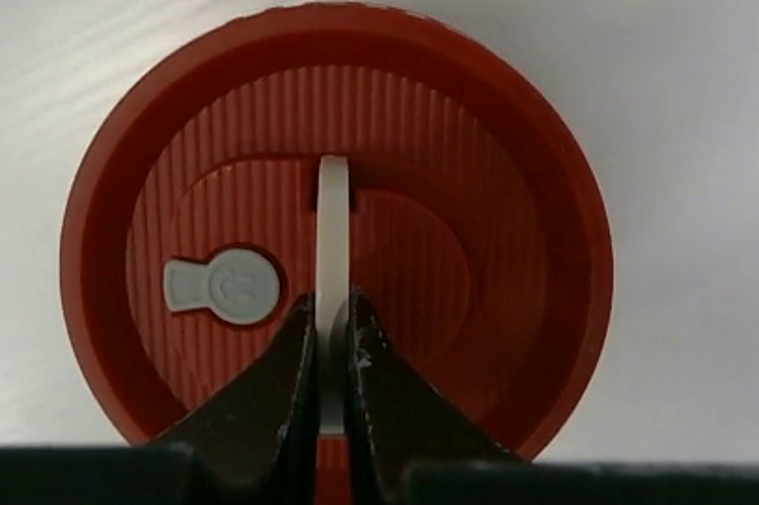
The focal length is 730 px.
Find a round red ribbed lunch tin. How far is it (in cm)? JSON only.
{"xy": [500, 204], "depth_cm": 14.9}
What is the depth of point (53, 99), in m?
0.21
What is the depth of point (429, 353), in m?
0.15
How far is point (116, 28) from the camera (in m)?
0.20
